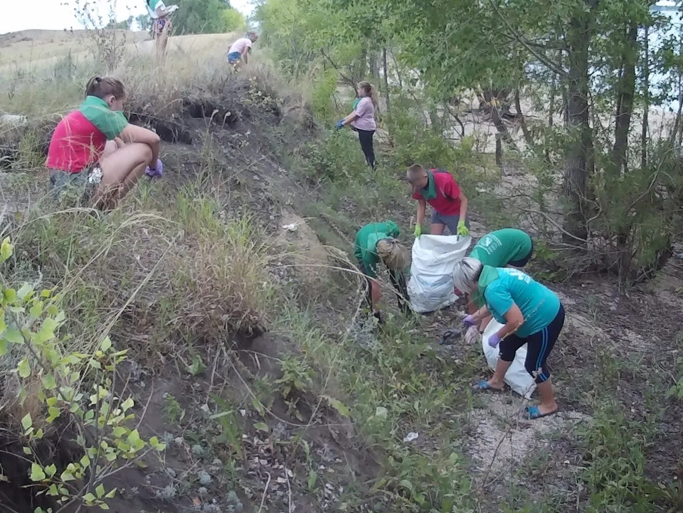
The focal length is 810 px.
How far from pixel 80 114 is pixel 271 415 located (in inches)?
95.8

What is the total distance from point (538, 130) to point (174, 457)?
7031 mm

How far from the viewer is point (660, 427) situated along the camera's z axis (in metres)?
6.49

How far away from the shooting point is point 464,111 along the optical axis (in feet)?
48.9

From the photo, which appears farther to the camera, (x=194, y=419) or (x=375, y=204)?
(x=375, y=204)

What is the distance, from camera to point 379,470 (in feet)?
15.8

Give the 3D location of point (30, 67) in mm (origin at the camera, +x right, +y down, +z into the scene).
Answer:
(-3542, -2151, 9077)

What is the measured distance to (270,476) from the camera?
13.8 ft

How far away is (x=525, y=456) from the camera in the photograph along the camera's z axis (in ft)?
18.8

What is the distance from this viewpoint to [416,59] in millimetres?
9742

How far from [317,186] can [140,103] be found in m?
2.79

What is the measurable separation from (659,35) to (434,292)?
13.2ft

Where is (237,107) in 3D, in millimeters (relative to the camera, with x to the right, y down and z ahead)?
(-1313, -1872, 10049)

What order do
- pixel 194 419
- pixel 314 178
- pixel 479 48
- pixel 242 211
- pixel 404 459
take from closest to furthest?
pixel 194 419
pixel 404 459
pixel 242 211
pixel 479 48
pixel 314 178

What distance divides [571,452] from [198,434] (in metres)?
3.04

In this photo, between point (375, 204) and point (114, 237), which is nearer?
point (114, 237)

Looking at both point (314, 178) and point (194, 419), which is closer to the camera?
point (194, 419)

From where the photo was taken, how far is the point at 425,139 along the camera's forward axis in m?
12.8

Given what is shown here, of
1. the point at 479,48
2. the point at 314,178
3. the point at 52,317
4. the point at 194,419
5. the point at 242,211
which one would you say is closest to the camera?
the point at 52,317

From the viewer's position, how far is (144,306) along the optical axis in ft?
14.4

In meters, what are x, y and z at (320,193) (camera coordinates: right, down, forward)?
(-0.26, -0.79, 10.00)

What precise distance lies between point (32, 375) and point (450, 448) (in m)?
3.05

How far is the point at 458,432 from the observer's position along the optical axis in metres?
5.78
